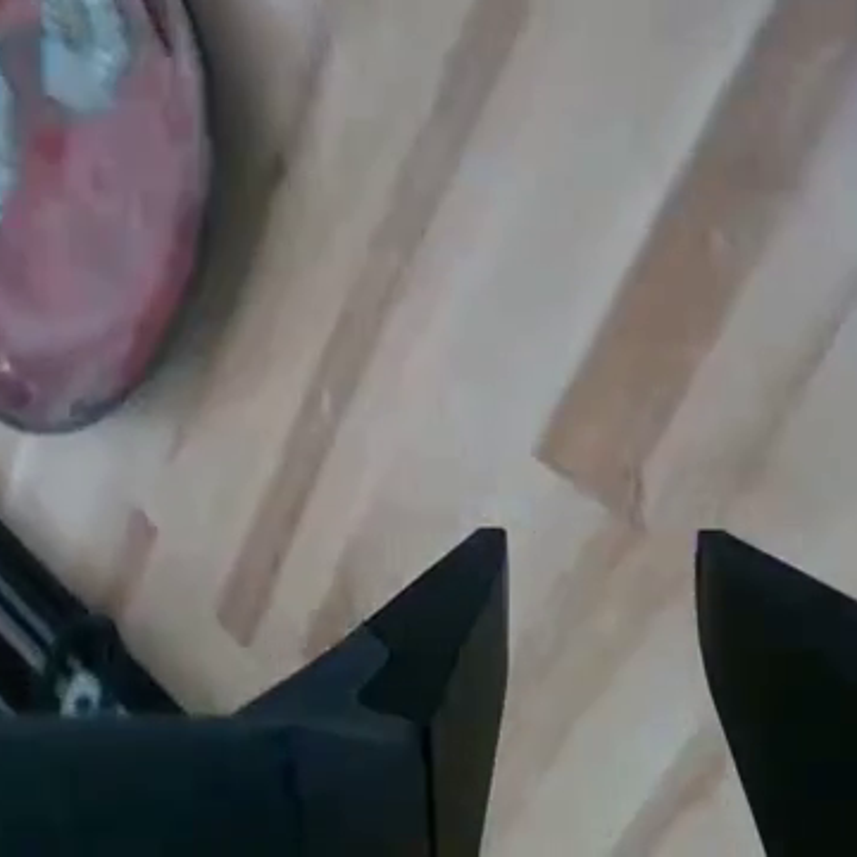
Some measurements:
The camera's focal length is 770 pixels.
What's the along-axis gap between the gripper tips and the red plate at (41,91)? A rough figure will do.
Roughly 0.25 m.
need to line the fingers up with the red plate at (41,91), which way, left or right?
Left, that's it.
